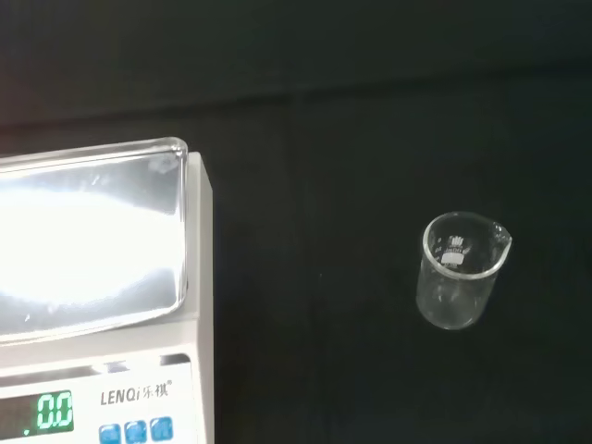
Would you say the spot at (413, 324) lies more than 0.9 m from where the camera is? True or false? false
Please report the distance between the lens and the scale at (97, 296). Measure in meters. The scene depth at the scale at (97, 296) is 0.370 m.
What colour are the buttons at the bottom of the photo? Blue
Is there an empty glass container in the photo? Yes, there is.
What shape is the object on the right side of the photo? It is roughly cylindrical, with a round open top and a small pouring spout.
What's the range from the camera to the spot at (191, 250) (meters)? The distance between the camera and the spot at (191, 250) comes out to 0.396 m.
